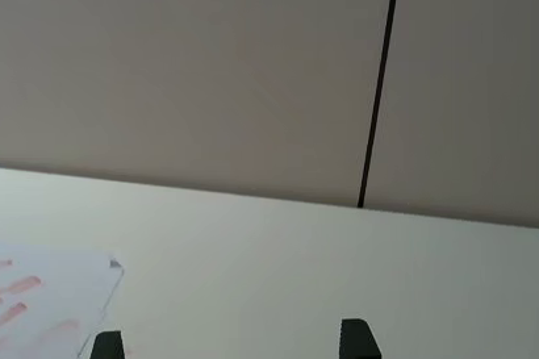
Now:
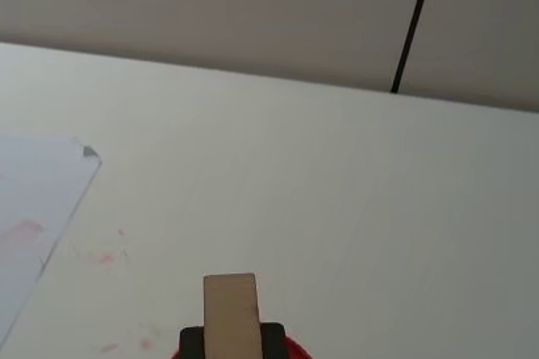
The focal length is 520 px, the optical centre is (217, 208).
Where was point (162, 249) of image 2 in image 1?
[169, 340]
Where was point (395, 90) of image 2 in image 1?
[360, 204]
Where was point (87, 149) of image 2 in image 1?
[113, 261]
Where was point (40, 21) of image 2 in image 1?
[78, 157]
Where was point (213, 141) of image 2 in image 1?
[211, 252]
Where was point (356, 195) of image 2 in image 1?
[323, 293]
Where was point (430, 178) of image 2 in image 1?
[384, 278]
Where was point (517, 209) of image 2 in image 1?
[454, 302]
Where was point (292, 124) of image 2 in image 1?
[275, 236]
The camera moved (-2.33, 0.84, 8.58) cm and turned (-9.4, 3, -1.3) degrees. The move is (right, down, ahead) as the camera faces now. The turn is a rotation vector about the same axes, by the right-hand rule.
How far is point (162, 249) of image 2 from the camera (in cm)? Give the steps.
Match in image 1: (169, 340)
Lens distortion: small
Corrected for the turn = (169, 340) rotated by (9.4, -3, 1.3) degrees = (141, 251)
Disparity in x = 141 - 162 = -21 px
Pixels from centre = 141 - 217 = -76 px
Depth = (focal length * move right - pixels from centre * move ahead) / disparity = (520 * (-2.33) - (-76) * 8.58) / (-21) = (-1211.6 - (-652.08)) / (-21) = -559.52 / (-21) = 26.6 cm
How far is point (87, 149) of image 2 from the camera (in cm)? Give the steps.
Match in image 1: (113, 261)
Lens distortion: small
Corrected for the turn = (113, 261) rotated by (9.4, -3, 1.3) degrees = (84, 173)
Disparity in y = 173 - 149 = 24 px
Pixels from centre = 173 - 208 = -35 px
Depth = (focal length * move down - pixels from centre * move ahead) / disparity = (520 * 0.84 - (-35) * 8.58) / 24 = (436.8 - (-300.3)) / 24 = 737.1 / 24 = 30.7 cm
